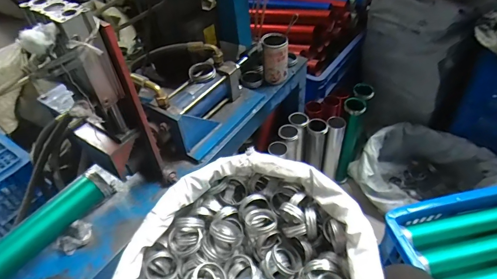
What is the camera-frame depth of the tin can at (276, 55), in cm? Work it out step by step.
Edge pixels: (274, 32), (275, 85)
Actual size across the line of sight ≈ 13.2 cm
Apparent size = √((275 - 274)² + (85 - 32)²) = 53 px
Focal length ≈ 330 px
Depth = focal length · actual size / apparent size = 330 · 13.2 / 53 = 82.2 cm
